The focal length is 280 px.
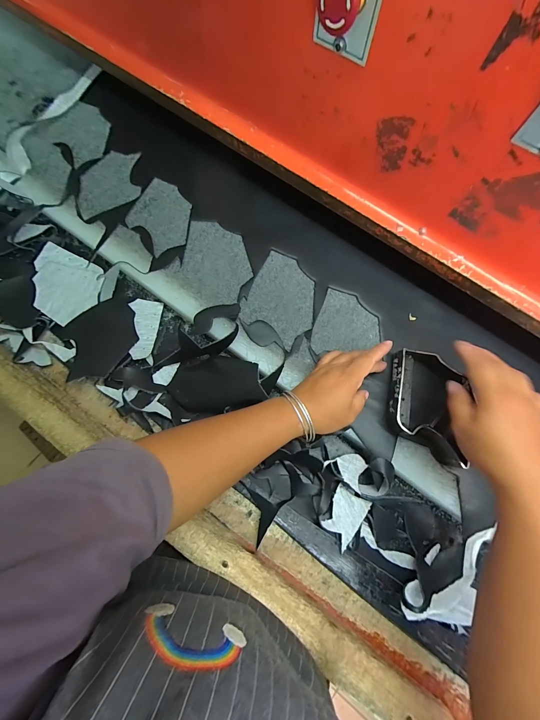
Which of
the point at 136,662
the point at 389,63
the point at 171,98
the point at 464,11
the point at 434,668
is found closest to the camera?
the point at 136,662

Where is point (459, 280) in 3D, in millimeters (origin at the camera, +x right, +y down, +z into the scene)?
(245, -103, 368)

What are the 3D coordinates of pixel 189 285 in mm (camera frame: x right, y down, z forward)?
(-120, -111, 424)

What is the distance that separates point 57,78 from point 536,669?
40.17 inches

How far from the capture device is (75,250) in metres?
0.477

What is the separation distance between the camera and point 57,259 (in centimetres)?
44.4

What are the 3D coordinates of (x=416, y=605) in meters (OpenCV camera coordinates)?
(0.166, 0.277, 0.321)

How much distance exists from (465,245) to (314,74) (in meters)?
0.257

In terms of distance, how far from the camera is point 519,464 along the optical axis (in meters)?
0.248

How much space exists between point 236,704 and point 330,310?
0.385 meters

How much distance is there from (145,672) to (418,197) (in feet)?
1.534

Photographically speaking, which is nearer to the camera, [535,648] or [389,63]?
[535,648]

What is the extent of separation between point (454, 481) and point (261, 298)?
0.355 meters

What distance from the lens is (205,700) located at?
0.137 metres

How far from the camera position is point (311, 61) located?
0.296 m

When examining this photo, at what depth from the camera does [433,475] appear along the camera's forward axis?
364 millimetres

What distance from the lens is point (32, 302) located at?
39.8 centimetres

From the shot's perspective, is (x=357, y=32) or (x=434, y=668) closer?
(x=357, y=32)

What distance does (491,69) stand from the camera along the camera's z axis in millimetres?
224

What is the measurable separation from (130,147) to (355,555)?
0.705 m

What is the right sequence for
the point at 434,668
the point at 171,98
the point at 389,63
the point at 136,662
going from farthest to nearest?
1. the point at 171,98
2. the point at 434,668
3. the point at 389,63
4. the point at 136,662

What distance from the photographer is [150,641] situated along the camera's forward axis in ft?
0.508

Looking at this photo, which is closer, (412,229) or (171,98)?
(412,229)
